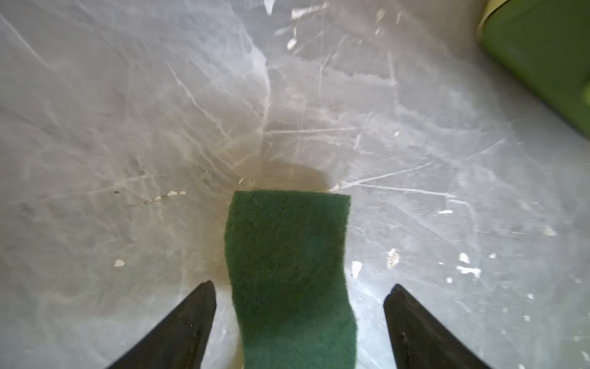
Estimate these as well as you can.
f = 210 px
<question>What's the distance to point <59, 322> from the camera position? Give it in metres.</question>
<answer>Roughly 0.103 meters.</answer>
<question>From the camera, how far is point <109, 231>? Give it in metres.</question>
<answer>Roughly 0.109 meters.</answer>
<question>Give the depth of point <206, 301> relative to the camera. Give it in metres.</question>
<answer>Roughly 0.088 meters.</answer>
<question>Tell me the distance between point <279, 336> and point <206, 301>. Give it in metres.</question>
<answer>Roughly 0.043 meters.</answer>
<question>Tell me if point <279, 336> is beyond 0.04 meters from the camera.</question>
<answer>Yes.</answer>
<question>Does point <273, 168> fall at a range of less than 0.2 meters from the camera?</question>
<answer>Yes.</answer>
